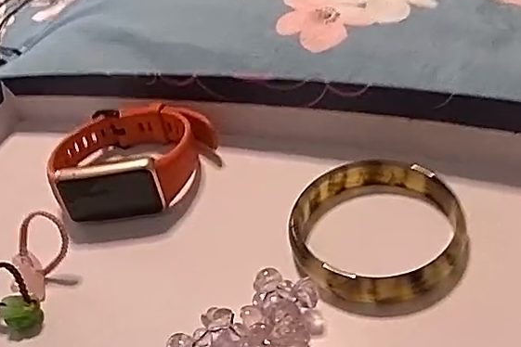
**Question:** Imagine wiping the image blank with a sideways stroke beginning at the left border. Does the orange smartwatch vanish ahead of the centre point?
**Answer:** yes

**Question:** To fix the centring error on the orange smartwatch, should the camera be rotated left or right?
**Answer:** left

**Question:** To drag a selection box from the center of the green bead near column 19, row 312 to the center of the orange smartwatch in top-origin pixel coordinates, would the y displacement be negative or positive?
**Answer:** negative

